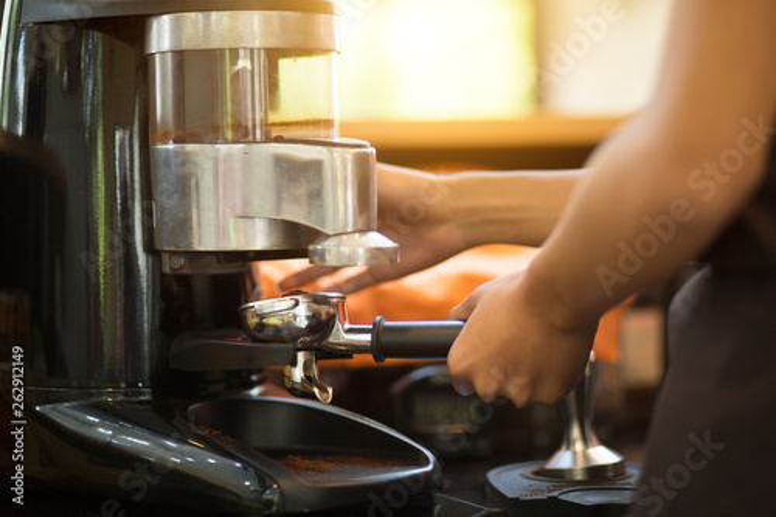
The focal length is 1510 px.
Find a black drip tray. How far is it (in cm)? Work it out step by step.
Pixel: (318, 454)
Endpoints: (188, 413), (439, 485)
Size in the image = √((439 − 188)² + (485 − 413)²) = 261 px
Physical size ≈ 17.0 cm
Depth = focal length × physical size / size in the image = 1510 × 17.0 / 261 = 98.4 cm
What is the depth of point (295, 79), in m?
0.973
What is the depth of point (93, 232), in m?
0.975
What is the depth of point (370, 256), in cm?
91.3
